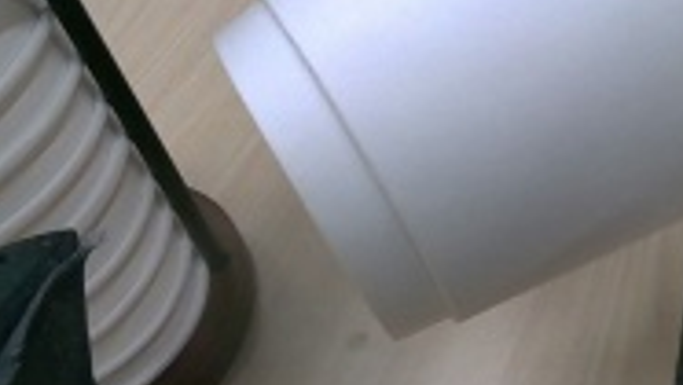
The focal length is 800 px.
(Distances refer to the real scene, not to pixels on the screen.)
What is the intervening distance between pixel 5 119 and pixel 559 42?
0.372ft

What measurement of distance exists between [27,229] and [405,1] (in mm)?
104

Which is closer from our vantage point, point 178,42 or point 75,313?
point 75,313

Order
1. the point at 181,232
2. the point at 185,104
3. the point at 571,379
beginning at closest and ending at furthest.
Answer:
1. the point at 571,379
2. the point at 181,232
3. the point at 185,104

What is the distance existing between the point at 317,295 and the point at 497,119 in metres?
0.132

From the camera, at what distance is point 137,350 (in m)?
0.209

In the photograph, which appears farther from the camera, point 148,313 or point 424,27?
point 148,313

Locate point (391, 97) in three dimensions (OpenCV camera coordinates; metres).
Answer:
(0.007, -0.014, 0.119)

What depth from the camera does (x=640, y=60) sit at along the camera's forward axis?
0.114m

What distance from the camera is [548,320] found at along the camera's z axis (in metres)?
0.212

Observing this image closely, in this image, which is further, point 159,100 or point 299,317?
point 159,100

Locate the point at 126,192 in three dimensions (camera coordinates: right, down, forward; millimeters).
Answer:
(-55, 0, 200)

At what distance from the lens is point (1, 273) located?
0.084 meters

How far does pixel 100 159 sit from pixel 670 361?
0.146 meters

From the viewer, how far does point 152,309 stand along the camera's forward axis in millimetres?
212

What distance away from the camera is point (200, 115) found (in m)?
0.320

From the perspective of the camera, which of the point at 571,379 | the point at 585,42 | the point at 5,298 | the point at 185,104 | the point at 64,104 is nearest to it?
the point at 5,298

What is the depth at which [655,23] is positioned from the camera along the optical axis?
0.371ft

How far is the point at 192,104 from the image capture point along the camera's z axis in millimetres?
325

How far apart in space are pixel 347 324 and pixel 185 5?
21.5 cm

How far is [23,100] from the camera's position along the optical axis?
0.553ft

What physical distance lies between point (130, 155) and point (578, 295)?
0.123 metres

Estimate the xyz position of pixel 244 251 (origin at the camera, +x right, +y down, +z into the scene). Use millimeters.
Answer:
(-31, 19, 251)
